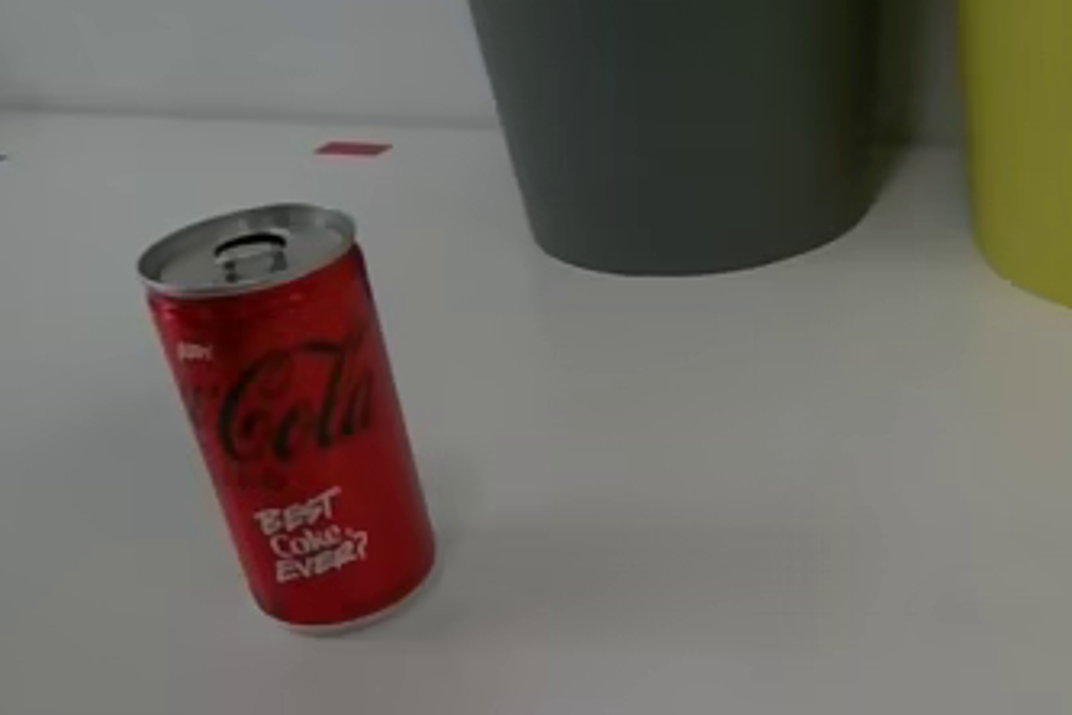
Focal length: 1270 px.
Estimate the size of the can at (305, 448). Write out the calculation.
True span ≈ 10.9 cm
Opposite edges: (235, 214), (359, 624)
Apparent span = √((359 - 235)² + (624 - 214)²) = 428 px
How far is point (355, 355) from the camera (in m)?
0.30
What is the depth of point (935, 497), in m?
0.37
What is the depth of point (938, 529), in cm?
35.2
